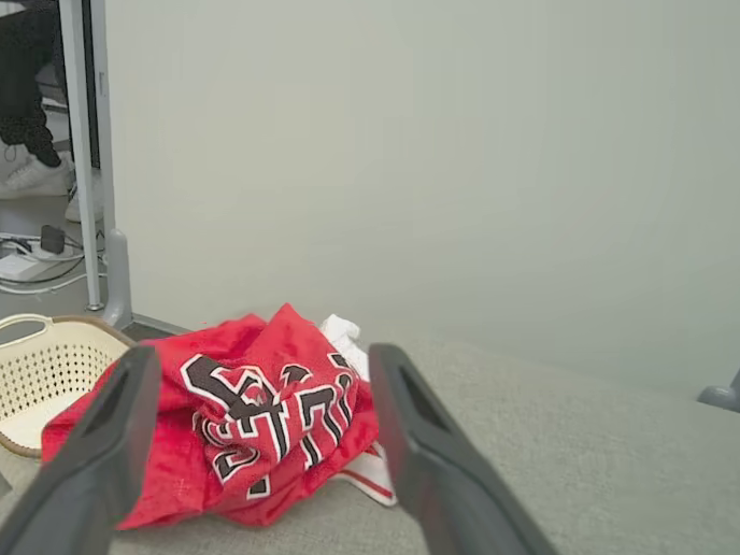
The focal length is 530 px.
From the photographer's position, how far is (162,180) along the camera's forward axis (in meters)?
0.868

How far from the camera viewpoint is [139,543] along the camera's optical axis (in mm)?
234

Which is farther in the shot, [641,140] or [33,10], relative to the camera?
[33,10]

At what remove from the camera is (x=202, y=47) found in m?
0.773

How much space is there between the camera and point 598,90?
0.682 meters

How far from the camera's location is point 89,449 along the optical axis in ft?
0.229

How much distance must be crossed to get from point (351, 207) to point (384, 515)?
0.580 meters

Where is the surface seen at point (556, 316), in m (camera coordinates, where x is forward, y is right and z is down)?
(0.788, 0.256, 0.057)

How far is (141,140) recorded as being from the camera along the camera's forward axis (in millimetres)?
851

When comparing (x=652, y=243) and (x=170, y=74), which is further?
(x=170, y=74)

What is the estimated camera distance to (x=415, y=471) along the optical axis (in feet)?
0.263

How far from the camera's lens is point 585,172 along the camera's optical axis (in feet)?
2.348

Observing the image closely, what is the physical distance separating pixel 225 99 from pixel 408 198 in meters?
0.312

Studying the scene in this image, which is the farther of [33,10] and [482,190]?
[33,10]

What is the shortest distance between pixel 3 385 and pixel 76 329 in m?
0.141

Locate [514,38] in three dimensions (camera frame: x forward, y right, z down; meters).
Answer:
(0.683, 0.167, -0.282)

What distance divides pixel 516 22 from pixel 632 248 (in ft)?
1.028

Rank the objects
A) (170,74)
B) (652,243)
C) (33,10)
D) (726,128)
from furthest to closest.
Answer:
(33,10) → (170,74) → (652,243) → (726,128)

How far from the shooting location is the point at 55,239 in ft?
4.302

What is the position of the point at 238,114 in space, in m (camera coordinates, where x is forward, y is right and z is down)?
(0.799, -0.199, -0.246)

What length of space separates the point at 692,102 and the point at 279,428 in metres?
0.639

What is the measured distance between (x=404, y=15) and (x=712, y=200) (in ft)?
1.404

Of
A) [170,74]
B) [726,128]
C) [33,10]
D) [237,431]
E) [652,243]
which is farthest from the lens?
[33,10]
